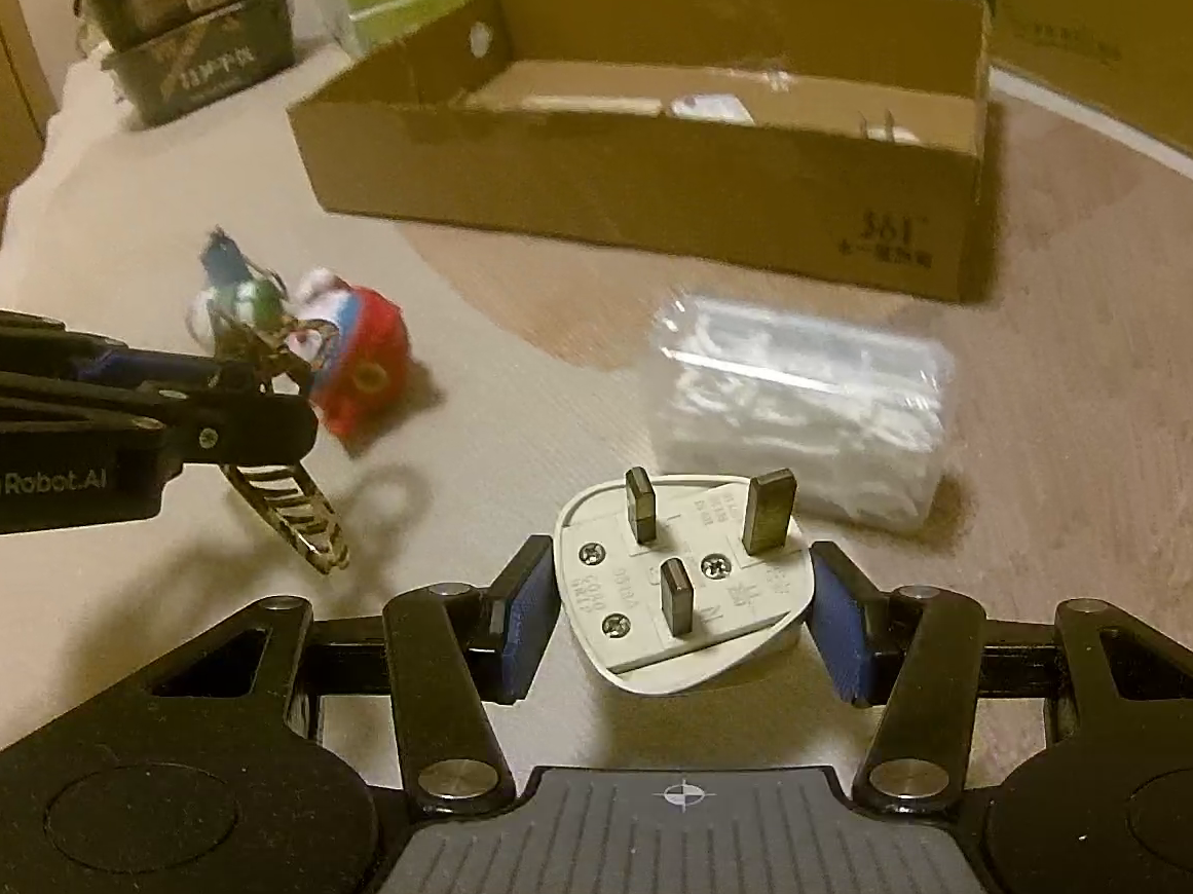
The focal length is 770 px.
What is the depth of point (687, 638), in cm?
11.9
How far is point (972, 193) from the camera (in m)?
0.258
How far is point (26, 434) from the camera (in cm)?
9.1
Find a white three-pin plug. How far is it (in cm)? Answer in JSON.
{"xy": [678, 575], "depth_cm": 11.9}
